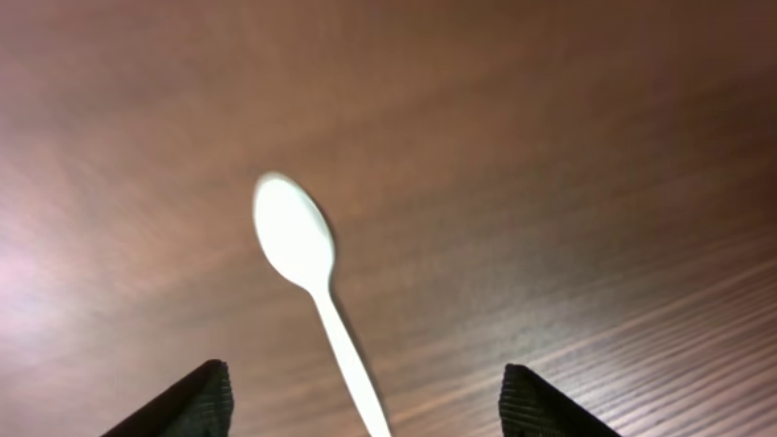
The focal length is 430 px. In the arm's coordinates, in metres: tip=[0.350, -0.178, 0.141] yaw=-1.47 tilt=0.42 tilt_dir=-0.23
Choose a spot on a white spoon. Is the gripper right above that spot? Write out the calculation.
White spoon: pixel (294, 234)
Going straight down, the gripper lands at: (327, 277)
Offset right in the picture: about -0.020 m
Offset up in the picture: about 0.025 m
Picture right, in the arm's axes = (cos(yaw), sin(yaw)) = (cos(-1.47), sin(-1.47)) = (0.101, -0.995)
Picture up, in the arm's axes = (-sin(yaw), cos(yaw)) = (0.995, 0.101)
Move = offset right * picture right + offset up * picture up = -0.020 * (0.101, -0.995) + 0.025 * (0.995, 0.101) = (0.023, 0.022) m
Target = tip + move = (0.350, -0.178) + (0.023, 0.022) = (0.373, -0.156) m
Length of the move = sqrt(0.023^2 + 0.022^2) = 0.032 m
Lined up (within 0.02 m)? 0.032 >= 0.02, so no
